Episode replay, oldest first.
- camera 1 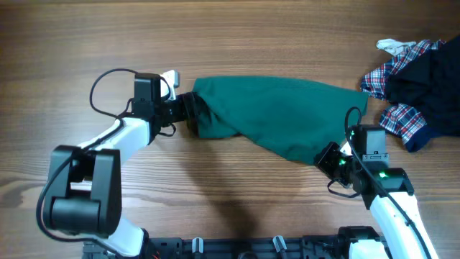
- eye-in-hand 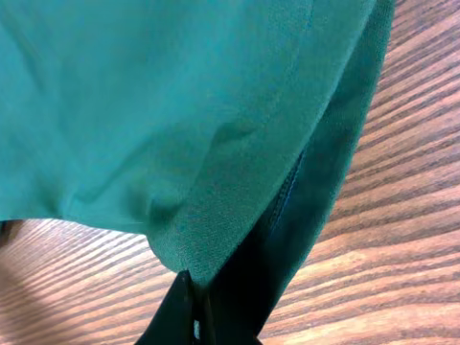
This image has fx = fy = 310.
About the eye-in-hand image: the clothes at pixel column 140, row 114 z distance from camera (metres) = 0.171
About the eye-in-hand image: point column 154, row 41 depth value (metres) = 0.154
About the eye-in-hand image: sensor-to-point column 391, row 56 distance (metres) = 0.125
